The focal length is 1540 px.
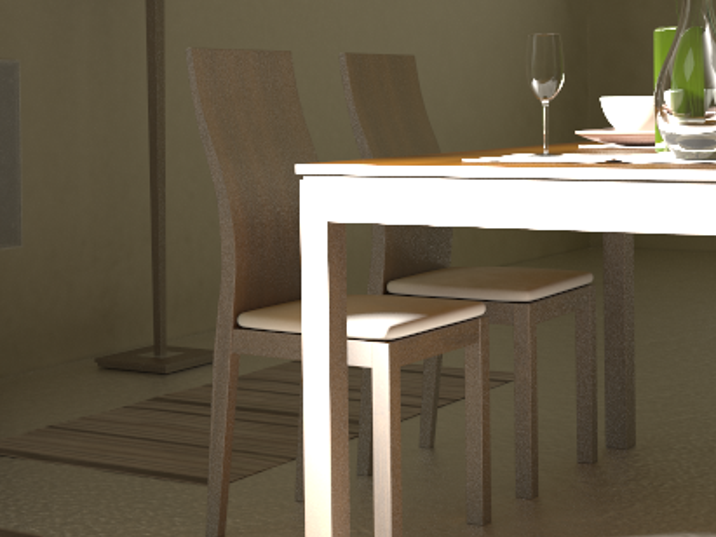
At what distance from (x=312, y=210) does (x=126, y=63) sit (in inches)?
118

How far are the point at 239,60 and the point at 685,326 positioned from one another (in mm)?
3140

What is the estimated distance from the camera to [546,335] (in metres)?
5.85

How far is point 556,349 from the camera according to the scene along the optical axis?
5.54 meters

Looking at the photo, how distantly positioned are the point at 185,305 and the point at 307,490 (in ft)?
10.5

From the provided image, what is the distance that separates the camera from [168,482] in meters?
3.78

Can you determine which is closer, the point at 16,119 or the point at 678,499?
the point at 678,499

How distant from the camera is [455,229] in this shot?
25.4ft

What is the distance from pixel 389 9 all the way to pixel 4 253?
2594 mm

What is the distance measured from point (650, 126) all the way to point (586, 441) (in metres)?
0.89

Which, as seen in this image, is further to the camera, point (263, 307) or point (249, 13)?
point (249, 13)

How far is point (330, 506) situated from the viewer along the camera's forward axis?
2.85 m

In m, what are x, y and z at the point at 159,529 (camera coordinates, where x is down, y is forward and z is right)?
(0.55, 3.38, -0.42)

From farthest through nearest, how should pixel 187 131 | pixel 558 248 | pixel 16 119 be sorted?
1. pixel 558 248
2. pixel 187 131
3. pixel 16 119

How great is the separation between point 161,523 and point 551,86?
130 cm

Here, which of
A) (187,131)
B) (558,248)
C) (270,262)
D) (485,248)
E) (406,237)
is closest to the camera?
(270,262)

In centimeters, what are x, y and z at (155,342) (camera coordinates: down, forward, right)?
(25, 540, -69)

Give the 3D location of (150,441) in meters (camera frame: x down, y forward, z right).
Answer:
(0.45, 4.21, -0.55)

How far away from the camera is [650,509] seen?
3.42 meters

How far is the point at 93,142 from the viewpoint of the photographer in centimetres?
552

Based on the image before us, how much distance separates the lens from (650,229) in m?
2.46

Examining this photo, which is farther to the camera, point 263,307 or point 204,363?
point 204,363

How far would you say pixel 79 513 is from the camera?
352cm
